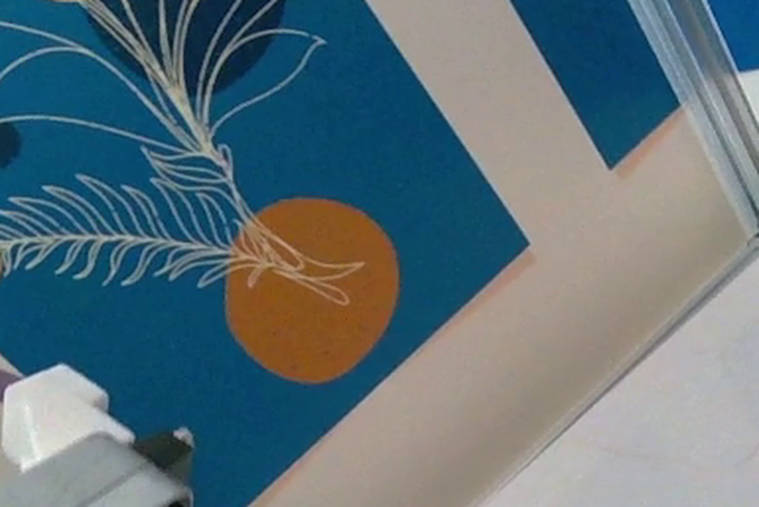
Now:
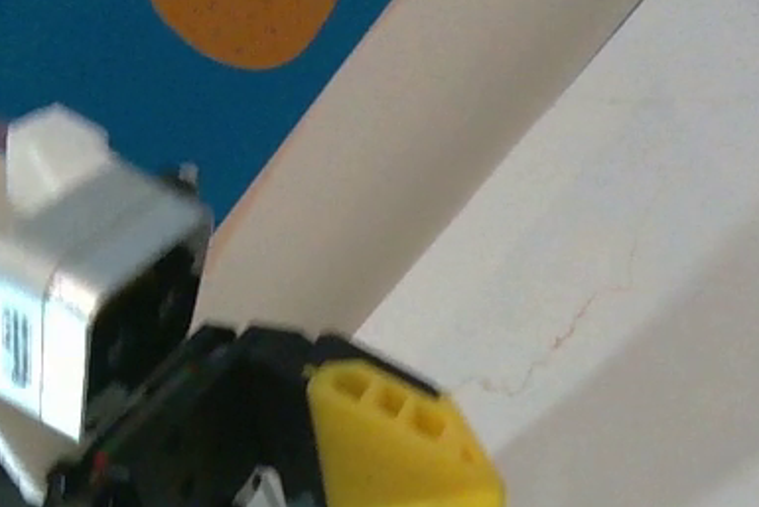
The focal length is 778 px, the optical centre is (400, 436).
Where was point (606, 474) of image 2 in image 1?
out of view
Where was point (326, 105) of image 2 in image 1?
[358, 417]
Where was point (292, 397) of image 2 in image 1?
out of view
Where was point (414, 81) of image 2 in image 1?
[436, 405]
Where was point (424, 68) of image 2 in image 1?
[445, 395]
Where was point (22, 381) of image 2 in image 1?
moved
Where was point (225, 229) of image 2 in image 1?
out of view
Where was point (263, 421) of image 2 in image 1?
out of view
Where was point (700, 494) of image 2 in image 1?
out of view
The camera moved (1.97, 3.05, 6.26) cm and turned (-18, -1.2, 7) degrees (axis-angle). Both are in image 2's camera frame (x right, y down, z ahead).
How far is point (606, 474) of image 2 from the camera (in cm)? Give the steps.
Match in image 1: out of view, so can't triangulate
Depth by eye ≈ 42.8 cm
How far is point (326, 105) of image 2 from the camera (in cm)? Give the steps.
Match in image 1: (358, 417)
Lens distortion: small
With the camera's turn undone = (358, 417) rotated by (18, 1.2, -7) degrees = (355, 168)
Disparity in y = 168 − 105 = 63 px
Pixels from centre = 168 − 436 = -268 px
Depth = (focal length × move down − pixels from centre × move ahead) / disparity = (778 × 3.05 − (-268) × 6.26) / 63 = (2372.9 − (-1677.68)) / 63 = 4050.58 / 63 = 64.3 cm
